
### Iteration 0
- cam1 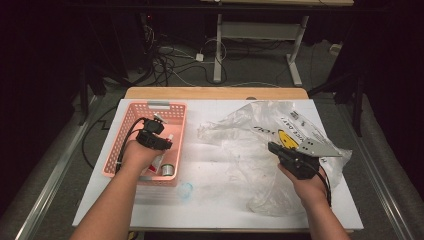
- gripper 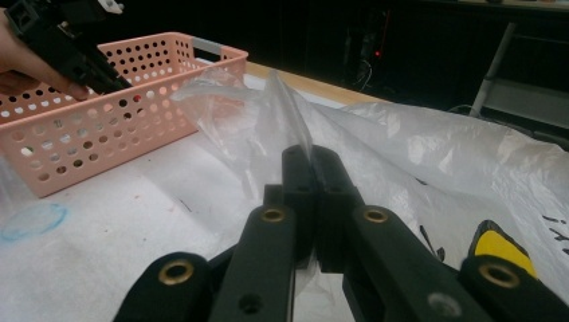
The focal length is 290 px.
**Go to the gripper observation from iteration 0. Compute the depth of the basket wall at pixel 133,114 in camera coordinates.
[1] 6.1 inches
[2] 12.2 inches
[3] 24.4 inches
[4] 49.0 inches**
2


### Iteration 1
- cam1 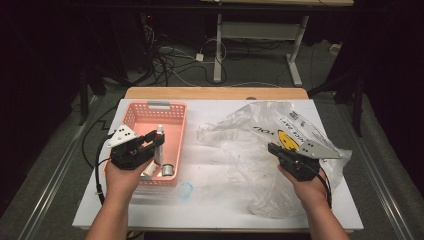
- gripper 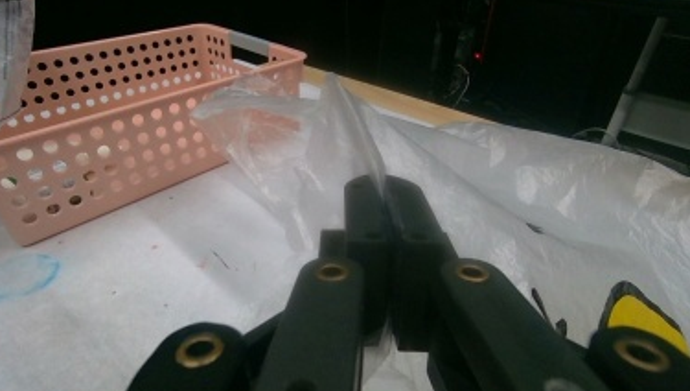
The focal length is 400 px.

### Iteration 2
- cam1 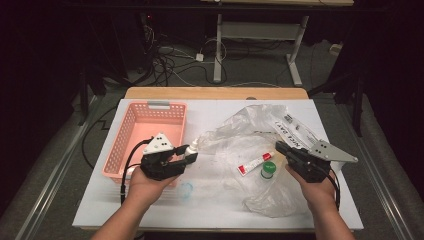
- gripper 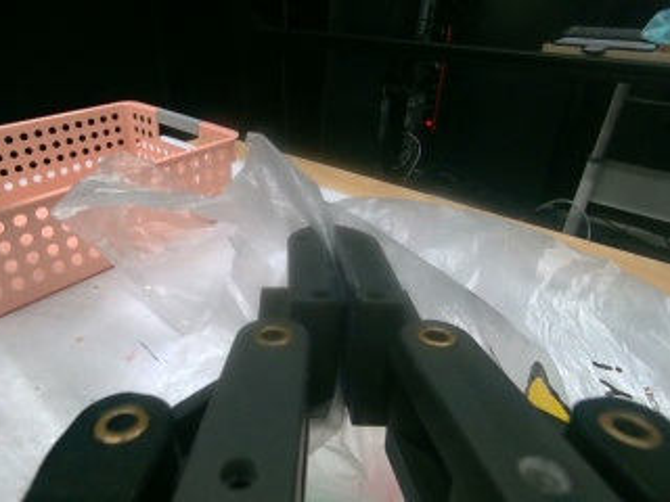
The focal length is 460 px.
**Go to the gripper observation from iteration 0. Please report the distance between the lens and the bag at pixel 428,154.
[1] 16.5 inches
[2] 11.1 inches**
2

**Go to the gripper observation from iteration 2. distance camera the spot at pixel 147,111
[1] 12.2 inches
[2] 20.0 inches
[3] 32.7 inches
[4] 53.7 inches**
2

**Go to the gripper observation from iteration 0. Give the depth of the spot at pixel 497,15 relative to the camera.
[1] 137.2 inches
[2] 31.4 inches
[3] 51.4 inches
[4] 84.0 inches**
2

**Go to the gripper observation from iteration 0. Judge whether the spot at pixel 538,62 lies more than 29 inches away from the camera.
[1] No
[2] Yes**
2

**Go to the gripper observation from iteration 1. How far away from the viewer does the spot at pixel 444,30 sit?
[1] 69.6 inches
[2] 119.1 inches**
1

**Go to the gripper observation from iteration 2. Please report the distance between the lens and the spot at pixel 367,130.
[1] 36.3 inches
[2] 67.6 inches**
2

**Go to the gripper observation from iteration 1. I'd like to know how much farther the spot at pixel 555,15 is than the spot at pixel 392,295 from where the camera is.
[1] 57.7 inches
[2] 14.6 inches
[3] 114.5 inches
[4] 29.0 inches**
1

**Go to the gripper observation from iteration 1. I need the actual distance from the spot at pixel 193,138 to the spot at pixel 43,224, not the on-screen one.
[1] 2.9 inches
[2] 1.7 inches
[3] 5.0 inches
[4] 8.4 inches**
3

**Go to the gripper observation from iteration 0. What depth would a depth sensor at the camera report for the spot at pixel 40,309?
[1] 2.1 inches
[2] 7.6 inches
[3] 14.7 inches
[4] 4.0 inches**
2

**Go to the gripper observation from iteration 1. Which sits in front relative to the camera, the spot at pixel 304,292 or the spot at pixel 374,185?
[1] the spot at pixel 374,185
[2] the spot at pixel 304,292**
2

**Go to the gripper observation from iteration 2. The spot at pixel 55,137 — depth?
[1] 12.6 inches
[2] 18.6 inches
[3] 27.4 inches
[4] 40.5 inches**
2

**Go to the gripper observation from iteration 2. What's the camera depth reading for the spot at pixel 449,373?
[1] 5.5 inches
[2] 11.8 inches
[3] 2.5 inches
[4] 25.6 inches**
3

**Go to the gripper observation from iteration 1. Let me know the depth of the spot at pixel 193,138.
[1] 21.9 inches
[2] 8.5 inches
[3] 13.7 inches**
3

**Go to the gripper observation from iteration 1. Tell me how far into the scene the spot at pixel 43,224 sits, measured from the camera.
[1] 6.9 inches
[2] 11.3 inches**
2

